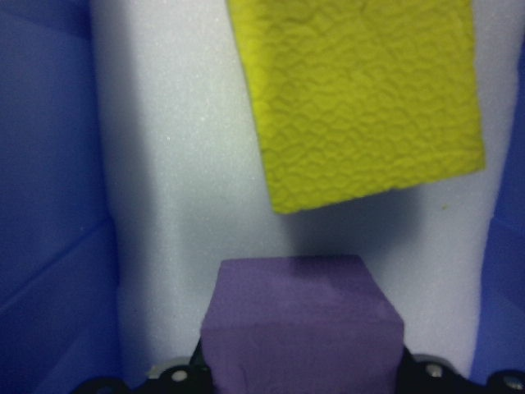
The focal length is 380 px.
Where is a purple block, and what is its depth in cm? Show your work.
Pixel: (299, 319)
Opposite edges: (202, 325), (403, 325)
Span in the image = 403 − 202 = 201 px
True span ≈ 5.9 cm
Depth = focal length × true span / span in the image = 380 × 5.9 / 201 = 11.2 cm
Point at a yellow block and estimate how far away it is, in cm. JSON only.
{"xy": [360, 99], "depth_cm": 9.7}
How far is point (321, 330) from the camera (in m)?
0.111
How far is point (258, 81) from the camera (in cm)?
9.6
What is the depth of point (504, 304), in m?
0.164
